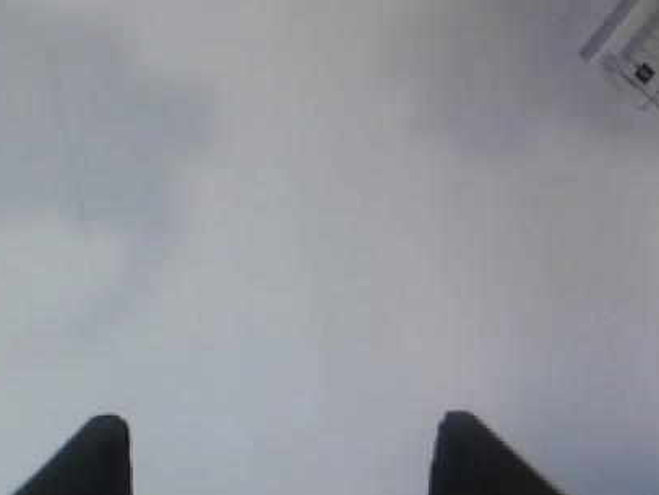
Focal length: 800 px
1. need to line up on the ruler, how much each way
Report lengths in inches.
Go 4.7 inches to the right and 1.7 inches up.
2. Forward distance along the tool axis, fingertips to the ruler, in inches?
6.6 inches along the approach axis.
